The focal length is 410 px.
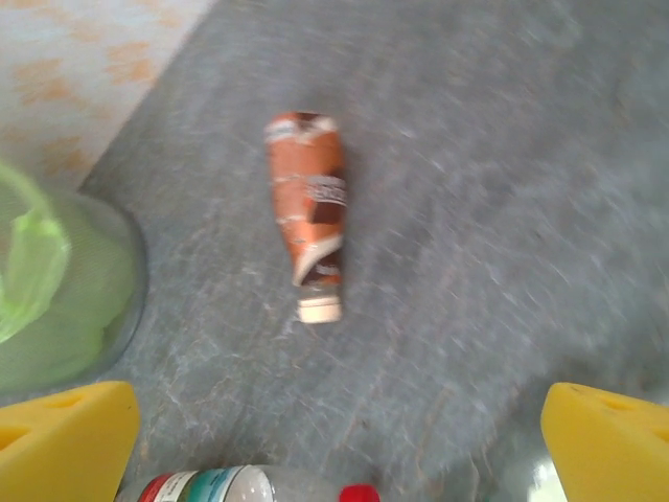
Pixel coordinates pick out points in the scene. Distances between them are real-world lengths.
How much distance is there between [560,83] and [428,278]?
171mm

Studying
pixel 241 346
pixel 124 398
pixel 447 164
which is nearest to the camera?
pixel 124 398

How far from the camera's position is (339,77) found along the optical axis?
1.260 ft

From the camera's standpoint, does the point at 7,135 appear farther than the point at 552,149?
Yes

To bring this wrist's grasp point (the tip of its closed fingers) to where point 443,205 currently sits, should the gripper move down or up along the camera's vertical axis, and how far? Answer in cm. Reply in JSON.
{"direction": "up", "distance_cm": 6.7}

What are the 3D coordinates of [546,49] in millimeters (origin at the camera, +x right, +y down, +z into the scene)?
(155, -148, 303)

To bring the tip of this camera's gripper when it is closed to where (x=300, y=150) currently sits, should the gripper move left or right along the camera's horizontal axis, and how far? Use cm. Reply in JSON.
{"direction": "left", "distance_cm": 2.9}

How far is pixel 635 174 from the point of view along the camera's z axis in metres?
0.26

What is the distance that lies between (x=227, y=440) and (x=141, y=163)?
1.094ft

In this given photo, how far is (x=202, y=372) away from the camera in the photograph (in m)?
0.38

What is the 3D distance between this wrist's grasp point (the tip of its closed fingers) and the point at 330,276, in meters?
0.22

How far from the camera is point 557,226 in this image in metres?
0.28

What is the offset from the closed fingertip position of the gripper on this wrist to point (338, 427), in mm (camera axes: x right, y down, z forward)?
(-1, 103, 221)

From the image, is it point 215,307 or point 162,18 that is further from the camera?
point 162,18

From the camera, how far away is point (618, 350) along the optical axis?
246mm

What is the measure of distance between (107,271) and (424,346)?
0.31 m

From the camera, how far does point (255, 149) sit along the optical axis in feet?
1.35

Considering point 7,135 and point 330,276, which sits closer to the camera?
point 330,276

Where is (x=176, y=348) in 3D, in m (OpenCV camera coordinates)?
(-0.162, 0.101, 0.404)

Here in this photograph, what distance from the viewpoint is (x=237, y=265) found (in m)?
0.39

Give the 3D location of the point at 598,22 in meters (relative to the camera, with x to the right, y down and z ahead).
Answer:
(0.187, -0.162, 0.291)

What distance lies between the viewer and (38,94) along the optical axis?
0.45 m

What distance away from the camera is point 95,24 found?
0.44 m

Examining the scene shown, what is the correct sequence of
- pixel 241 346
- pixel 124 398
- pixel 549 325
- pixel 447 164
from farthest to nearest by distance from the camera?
1. pixel 241 346
2. pixel 447 164
3. pixel 549 325
4. pixel 124 398

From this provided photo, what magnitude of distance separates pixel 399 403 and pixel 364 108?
248 mm

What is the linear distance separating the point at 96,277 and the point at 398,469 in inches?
12.48

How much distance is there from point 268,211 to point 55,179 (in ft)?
1.08
